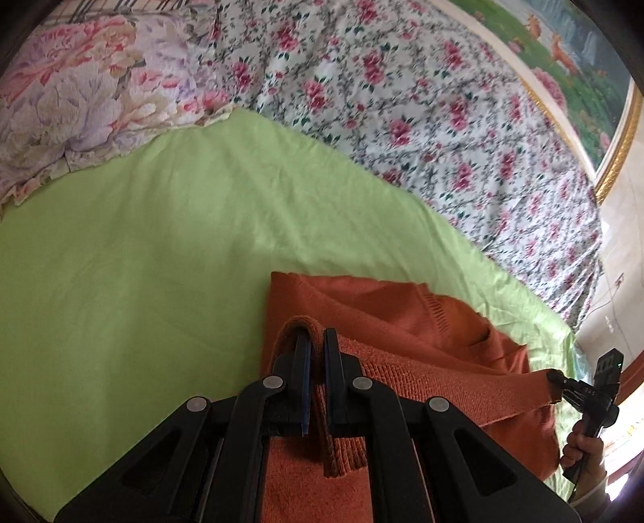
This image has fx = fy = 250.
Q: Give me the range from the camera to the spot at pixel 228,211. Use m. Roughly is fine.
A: 0.24
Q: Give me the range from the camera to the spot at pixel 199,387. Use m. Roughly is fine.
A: 0.14
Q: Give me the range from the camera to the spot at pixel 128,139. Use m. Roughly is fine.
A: 0.21
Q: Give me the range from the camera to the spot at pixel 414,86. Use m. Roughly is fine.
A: 0.28
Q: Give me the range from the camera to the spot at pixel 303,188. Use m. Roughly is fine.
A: 0.30
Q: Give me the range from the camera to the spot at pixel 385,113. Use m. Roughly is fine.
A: 0.32
